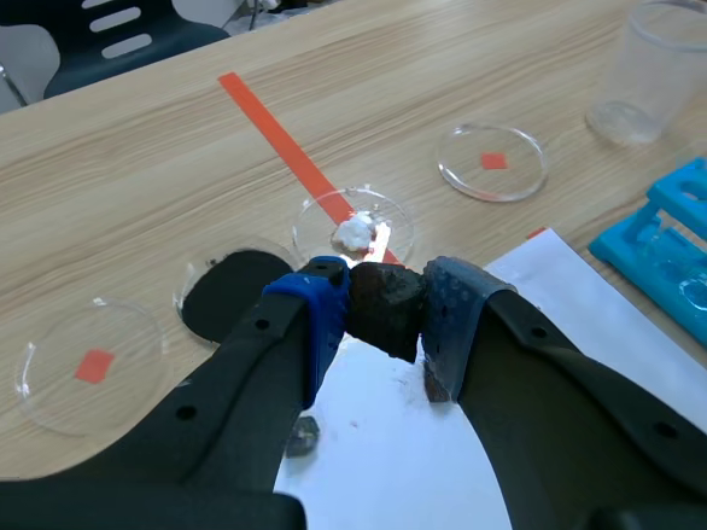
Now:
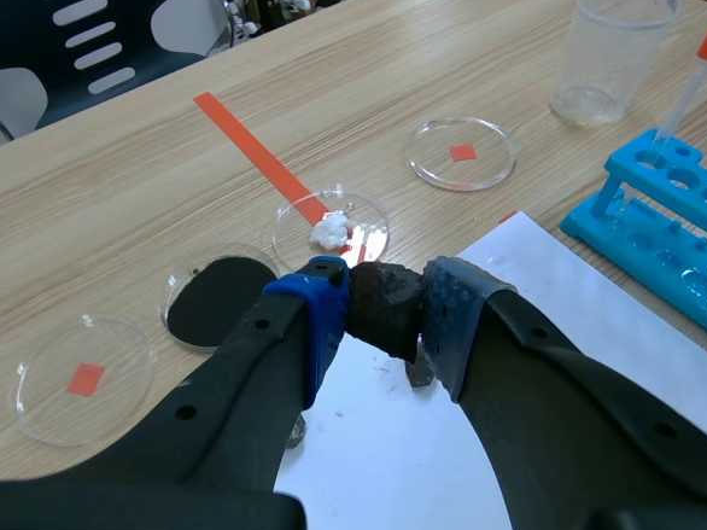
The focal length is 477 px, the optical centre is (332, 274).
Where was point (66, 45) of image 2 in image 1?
[83, 5]
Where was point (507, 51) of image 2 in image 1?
[544, 57]
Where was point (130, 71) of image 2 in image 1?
[147, 39]
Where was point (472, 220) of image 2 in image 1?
[499, 232]
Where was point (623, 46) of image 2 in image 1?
[672, 66]
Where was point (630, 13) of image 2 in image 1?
[681, 32]
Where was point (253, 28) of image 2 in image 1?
[273, 3]
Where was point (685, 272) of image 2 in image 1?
out of view
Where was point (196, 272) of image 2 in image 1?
[213, 262]
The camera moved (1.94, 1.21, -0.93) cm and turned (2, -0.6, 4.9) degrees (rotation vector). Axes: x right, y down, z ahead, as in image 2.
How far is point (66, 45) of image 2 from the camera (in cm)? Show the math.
Same point in image 1: (83, 5)
Lens distortion: small
Corrected for the turn = (83, 5) rotated by (-2, 0.6, -4.9) degrees = (73, 49)
Parallax in x = 73 - 66 = 7 px, too small to triangulate
Estimated depth ≈ 93.2 cm
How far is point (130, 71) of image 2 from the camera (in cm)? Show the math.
Same point in image 1: (147, 39)
Lens distortion: small
Corrected for the turn = (147, 39) rotated by (-2, 0.6, -4.9) degrees = (137, 76)
Parallax in x = 137 - 130 = 7 px, too small to triangulate
Estimated depth ≈ 104.7 cm
